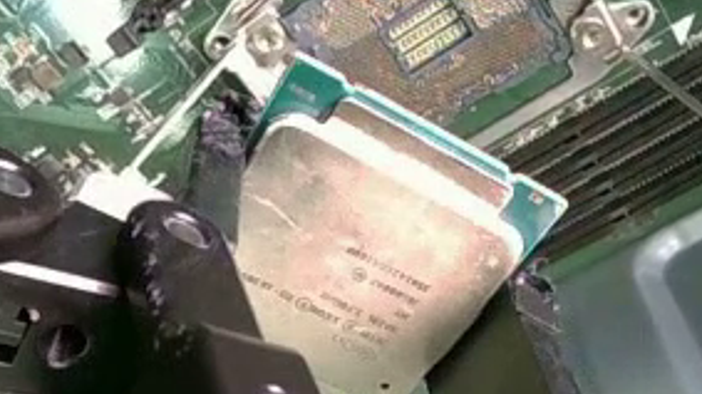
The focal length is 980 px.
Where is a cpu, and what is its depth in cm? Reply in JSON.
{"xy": [383, 263], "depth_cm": 14.6}
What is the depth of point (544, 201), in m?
0.146
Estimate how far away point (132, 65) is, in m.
0.269
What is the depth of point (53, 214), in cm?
10.7
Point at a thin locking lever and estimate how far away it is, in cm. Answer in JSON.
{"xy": [693, 110], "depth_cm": 26.8}
